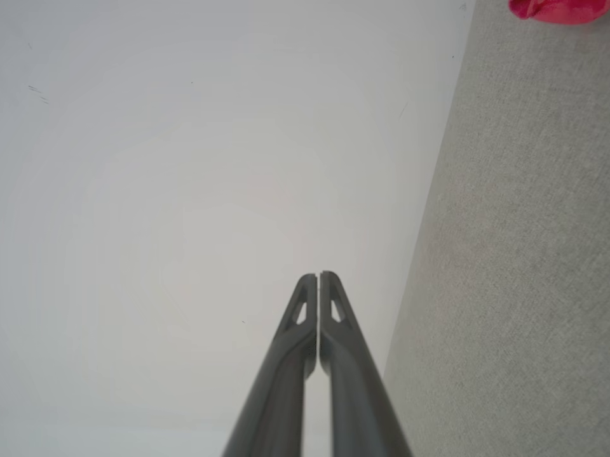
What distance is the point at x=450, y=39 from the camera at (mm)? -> 477 millimeters
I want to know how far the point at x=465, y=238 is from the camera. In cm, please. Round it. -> 28 centimeters
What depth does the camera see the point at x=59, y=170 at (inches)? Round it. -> 23 inches
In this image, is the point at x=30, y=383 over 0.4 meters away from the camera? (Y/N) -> Y
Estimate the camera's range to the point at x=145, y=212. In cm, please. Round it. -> 64 centimeters
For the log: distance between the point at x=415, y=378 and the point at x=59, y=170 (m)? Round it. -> 0.71 meters
